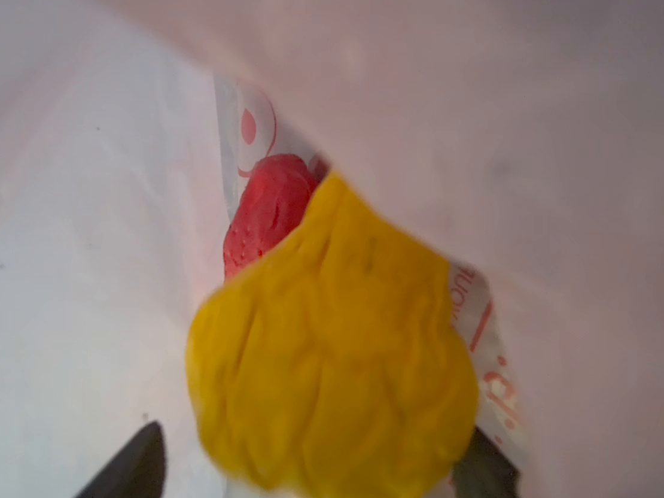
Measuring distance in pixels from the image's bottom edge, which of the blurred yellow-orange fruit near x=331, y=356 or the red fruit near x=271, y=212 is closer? the blurred yellow-orange fruit
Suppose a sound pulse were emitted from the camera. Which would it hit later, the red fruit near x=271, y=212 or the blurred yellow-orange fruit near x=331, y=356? the red fruit
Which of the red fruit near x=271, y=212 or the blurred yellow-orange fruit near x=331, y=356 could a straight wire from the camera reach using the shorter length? the blurred yellow-orange fruit
